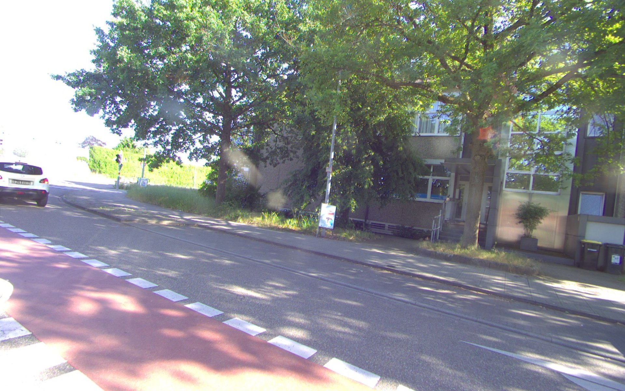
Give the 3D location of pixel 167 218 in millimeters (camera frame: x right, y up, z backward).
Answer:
(-5719, -535, -12566)

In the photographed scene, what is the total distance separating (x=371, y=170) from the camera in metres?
14.0

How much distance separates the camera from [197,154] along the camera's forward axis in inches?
816

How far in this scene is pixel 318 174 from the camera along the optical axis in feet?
47.5

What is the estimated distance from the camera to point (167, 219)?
12292 mm

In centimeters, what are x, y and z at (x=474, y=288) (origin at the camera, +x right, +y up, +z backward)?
(356, -179, -713)

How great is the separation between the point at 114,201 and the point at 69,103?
524 cm

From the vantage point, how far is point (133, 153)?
227ft

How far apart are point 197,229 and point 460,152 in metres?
14.5

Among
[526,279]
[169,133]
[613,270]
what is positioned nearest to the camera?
[526,279]

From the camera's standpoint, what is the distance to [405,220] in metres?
19.5

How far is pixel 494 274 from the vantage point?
8662 millimetres

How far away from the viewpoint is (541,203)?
47.3 ft

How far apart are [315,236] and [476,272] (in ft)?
18.4

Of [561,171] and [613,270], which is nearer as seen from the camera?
[613,270]

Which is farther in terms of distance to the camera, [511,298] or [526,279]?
[526,279]

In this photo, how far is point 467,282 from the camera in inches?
296

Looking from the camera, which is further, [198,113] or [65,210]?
[198,113]

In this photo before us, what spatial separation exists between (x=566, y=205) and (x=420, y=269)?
1174 cm

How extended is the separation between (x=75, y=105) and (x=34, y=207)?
4227 millimetres

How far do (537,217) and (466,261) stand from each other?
909 cm

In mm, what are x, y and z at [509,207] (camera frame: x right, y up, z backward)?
(10090, -153, -16548)

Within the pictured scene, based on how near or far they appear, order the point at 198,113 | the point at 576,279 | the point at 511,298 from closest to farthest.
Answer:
the point at 511,298 → the point at 576,279 → the point at 198,113
